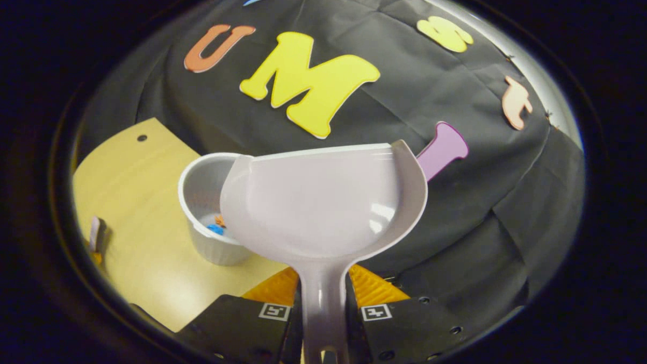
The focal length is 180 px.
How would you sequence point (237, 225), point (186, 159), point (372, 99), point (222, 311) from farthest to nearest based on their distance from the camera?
1. point (186, 159)
2. point (372, 99)
3. point (237, 225)
4. point (222, 311)

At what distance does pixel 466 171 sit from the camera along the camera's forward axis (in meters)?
0.32

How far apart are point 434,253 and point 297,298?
569 millimetres

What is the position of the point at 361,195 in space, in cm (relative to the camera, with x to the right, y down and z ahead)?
(3.7, 1.5, 17.1)

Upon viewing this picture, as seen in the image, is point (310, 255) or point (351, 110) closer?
point (310, 255)

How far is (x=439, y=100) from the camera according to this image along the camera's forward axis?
0.886 ft

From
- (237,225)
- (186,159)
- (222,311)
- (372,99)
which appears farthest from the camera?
(186,159)

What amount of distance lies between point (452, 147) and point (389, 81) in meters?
0.20

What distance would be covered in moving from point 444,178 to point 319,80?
0.36 metres

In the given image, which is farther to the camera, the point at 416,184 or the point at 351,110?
the point at 351,110

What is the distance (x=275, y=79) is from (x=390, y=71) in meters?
0.23

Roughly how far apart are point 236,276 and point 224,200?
0.35 metres

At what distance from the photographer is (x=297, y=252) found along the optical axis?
148mm

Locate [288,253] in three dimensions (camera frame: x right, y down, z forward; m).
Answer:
(-0.031, 0.071, 0.144)

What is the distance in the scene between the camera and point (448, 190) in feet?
1.16

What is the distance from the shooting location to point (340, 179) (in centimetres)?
18.1

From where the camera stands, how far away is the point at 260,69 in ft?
0.98

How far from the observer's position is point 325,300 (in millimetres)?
86

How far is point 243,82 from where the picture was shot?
0.32 metres

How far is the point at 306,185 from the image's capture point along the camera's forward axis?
183 millimetres

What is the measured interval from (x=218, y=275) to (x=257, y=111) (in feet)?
1.49

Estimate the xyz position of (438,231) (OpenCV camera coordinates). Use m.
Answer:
(0.334, 0.152, 0.413)

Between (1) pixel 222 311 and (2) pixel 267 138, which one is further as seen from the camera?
(2) pixel 267 138
